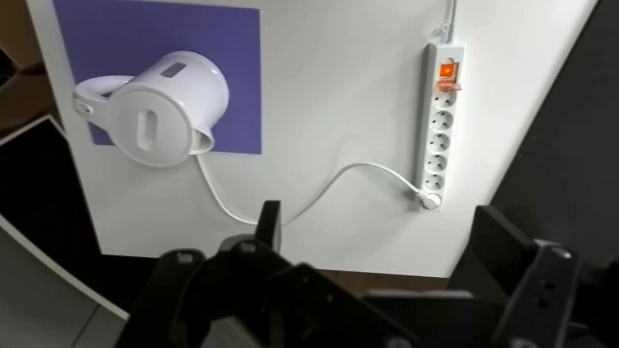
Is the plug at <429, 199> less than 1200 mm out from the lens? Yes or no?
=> Yes.
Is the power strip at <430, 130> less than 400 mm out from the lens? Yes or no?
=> No.
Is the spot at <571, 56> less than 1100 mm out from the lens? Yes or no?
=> Yes.
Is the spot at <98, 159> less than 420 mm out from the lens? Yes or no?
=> No.
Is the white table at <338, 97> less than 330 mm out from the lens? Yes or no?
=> No.
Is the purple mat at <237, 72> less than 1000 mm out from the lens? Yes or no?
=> Yes.
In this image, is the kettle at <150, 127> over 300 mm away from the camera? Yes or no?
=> Yes.
